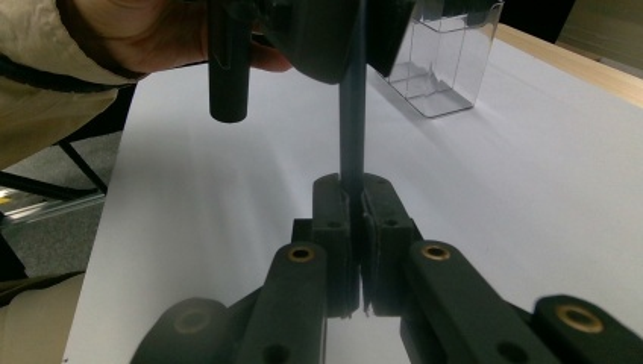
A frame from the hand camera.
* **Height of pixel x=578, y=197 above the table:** 0 mm
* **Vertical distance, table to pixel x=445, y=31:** 82 mm
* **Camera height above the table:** 187 mm
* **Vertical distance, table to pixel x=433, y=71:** 47 mm
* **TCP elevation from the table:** 105 mm
